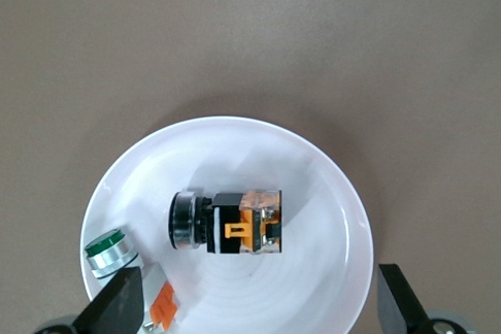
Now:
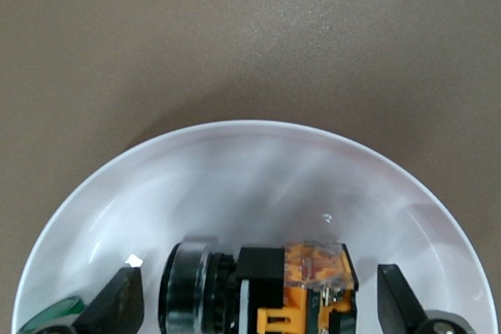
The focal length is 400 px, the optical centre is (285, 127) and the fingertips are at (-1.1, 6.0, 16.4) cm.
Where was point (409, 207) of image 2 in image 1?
[321, 168]
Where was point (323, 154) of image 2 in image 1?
[270, 137]
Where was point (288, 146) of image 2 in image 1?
[247, 132]
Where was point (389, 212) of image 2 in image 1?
[309, 172]
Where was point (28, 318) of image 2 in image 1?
[87, 242]
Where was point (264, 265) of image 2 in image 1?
[228, 199]
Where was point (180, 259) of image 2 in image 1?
[179, 200]
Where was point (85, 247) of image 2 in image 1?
[120, 199]
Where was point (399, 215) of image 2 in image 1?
[315, 174]
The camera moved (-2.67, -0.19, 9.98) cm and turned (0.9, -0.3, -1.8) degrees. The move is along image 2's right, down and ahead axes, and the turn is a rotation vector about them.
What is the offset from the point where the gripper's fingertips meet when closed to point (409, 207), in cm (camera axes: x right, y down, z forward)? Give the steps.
In image 1: (321, 168)
Lens distortion: small
Without the rotation = (321, 168) rotated by (-0.9, 0.3, 1.8) degrees = (322, 176)
Disparity in x = 322 − 409 = -87 px
Pixels from centre = 322 − 285 = 37 px
Depth = (focal length × move right − pixels from centre × move ahead) ÷ disparity = (400 × (-2.67) − 37 × 9.98) ÷ (-87) = (-1068 − 369.26) ÷ (-87) = -1437.26 ÷ (-87) = 16.5 cm
Right of the camera = (x − centre x) × depth ÷ focal length = (409 − 285) × 16.5 ÷ 400 = 5.1 cm
Down from the camera = (y − centre y) × depth ÷ focal length = (207 − 127) × 16.5 ÷ 400 = 3.3 cm
Offset = (right, down, depth) − fingertips = (5.1, 3.3, 16.5) − (-1.1, 6.0, 16.4) = (6.2, -2.7, 0.1) cm
Between the fingers? no
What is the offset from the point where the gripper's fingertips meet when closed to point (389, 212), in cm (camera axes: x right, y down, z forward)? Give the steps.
In image 1: (309, 172)
Lens distortion: small
Without the rotation = (309, 172) rotated by (-0.9, 0.3, 1.8) degrees = (310, 179)
Disparity in x = 310 − 389 = -79 px
Pixels from centre = 310 − 285 = 25 px
Depth = (focal length × move right − pixels from centre × move ahead) ÷ disparity = (400 × (-2.67) − 25 × 9.98) ÷ (-79) = (-1068 − 249.5) ÷ (-79) = -1317.5 ÷ (-79) = 16.7 cm
Right of the camera = (x − centre x) × depth ÷ focal length = (389 − 285) × 16.7 ÷ 400 = 4.3 cm
Down from the camera = (y − centre y) × depth ÷ focal length = (212 − 127) × 16.7 ÷ 400 = 3.5 cm
Offset = (right, down, depth) − fingertips = (4.3, 3.5, 16.7) − (-1.1, 6.0, 16.4) = (5.4, -2.5, 0.3) cm
Between the fingers? no
